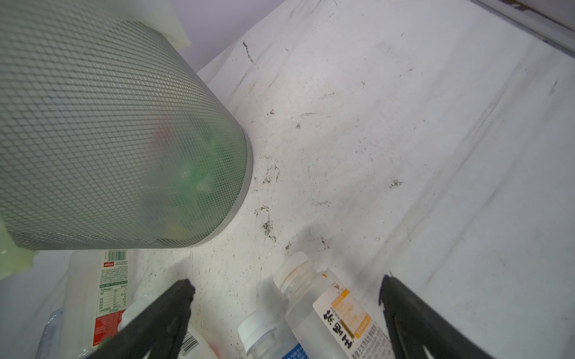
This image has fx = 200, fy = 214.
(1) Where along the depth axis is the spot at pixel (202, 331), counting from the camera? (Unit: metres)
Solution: 0.249 metres from the camera.
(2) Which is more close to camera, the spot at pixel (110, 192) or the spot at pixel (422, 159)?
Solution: The closer one is the spot at pixel (110, 192).
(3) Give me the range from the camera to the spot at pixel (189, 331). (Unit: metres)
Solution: I'd estimate 0.222 metres.
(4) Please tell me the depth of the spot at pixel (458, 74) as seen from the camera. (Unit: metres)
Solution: It's roughly 0.227 metres from the lens.
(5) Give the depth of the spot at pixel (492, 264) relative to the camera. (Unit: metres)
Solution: It's about 0.167 metres away.
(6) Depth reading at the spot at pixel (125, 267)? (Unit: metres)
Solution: 0.311 metres from the camera.
